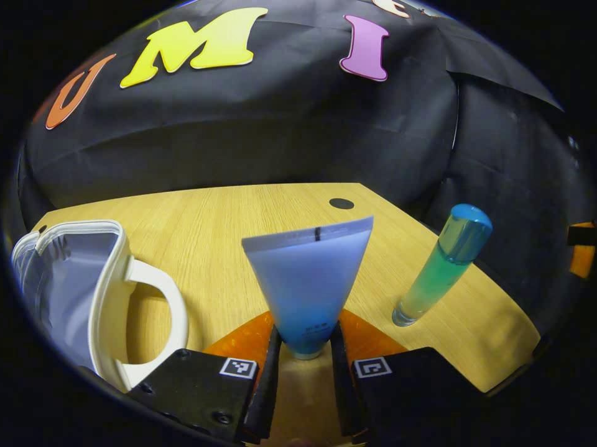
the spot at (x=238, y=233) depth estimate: 27.7 cm
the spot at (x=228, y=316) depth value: 15.7 cm
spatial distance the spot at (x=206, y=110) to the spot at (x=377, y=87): 43.6 cm
